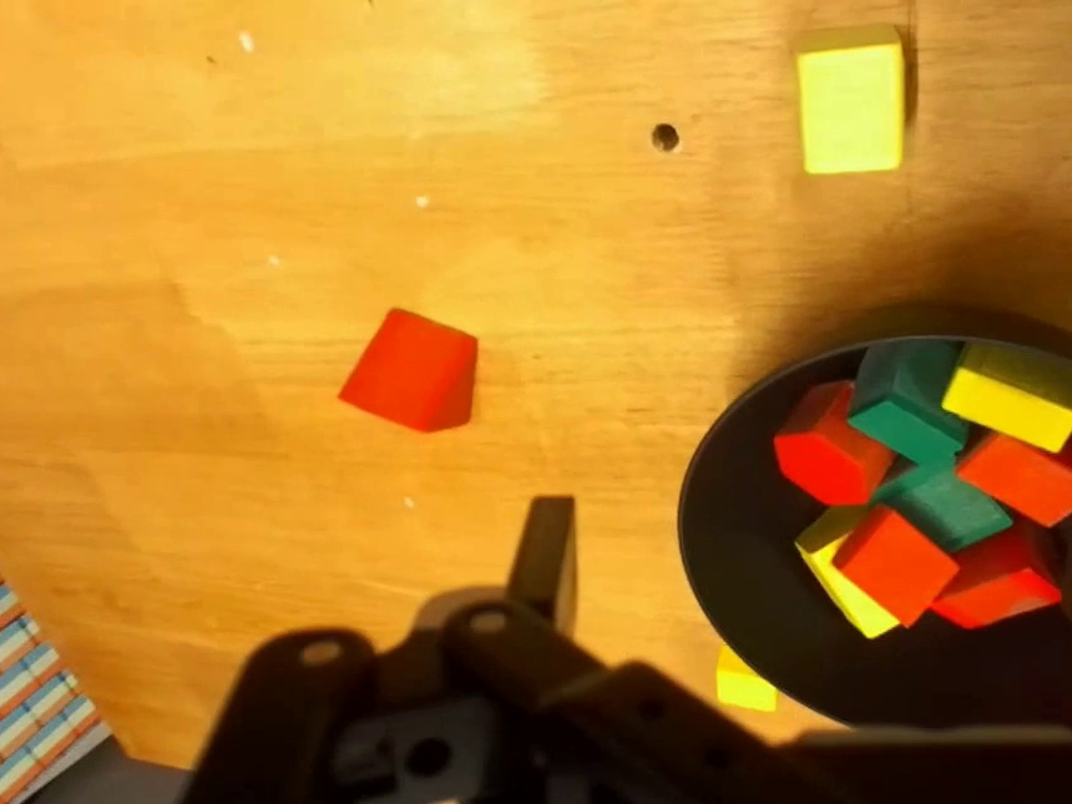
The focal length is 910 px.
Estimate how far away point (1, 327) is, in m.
0.469
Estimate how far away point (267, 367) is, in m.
0.426
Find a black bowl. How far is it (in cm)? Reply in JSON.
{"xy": [938, 674], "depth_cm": 35.2}
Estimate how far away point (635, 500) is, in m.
0.404
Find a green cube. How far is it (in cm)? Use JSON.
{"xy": [909, 365], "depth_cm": 28.8}
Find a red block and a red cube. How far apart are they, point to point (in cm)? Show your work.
Red block: at (832, 459), depth ≈ 30.6 cm
Red cube: at (1037, 481), depth ≈ 28.6 cm
Gap across the image ≈ 6.1 cm
Depth gap = 30.6 − 28.6 = 2.0 cm
Distance = √(gap across the image² + depth gap²) = √(6.1² + 2.0²) = 6.4 cm
